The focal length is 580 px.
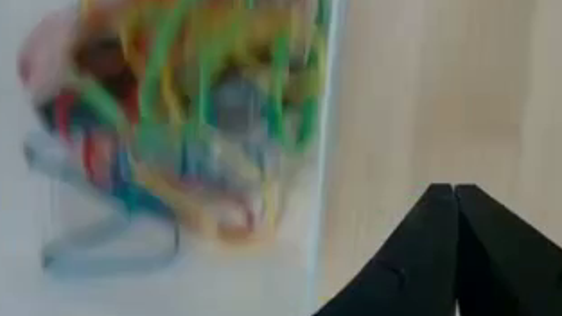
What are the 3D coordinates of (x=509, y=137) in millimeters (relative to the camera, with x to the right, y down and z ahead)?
(99, -9, 240)

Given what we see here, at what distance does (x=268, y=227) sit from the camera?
0.867 ft

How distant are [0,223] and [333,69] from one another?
0.167 meters

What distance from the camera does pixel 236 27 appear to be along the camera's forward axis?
0.247 metres

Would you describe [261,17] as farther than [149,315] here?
No

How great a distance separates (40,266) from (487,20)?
0.229 metres

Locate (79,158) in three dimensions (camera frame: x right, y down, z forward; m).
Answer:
(-0.088, 0.000, 0.279)

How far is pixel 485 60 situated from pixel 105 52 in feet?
0.546

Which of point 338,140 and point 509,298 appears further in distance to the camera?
point 338,140

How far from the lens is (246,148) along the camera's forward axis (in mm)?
252

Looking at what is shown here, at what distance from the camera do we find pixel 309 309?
26.5 cm

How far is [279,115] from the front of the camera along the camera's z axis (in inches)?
9.57

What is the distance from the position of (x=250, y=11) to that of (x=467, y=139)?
10.8 cm

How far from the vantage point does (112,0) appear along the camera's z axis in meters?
0.270

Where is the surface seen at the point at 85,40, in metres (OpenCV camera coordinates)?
(-0.085, -0.053, 0.273)

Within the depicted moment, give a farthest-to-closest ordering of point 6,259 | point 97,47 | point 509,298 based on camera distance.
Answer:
point 6,259, point 97,47, point 509,298

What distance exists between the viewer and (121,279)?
28.2cm

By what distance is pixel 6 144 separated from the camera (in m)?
0.288

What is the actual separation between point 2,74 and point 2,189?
5.2 centimetres

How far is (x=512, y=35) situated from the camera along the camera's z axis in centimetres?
23.6

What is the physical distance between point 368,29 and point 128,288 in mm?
158

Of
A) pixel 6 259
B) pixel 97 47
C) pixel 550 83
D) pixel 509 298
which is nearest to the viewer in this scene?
pixel 509 298

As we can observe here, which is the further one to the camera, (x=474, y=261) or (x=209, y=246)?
(x=209, y=246)
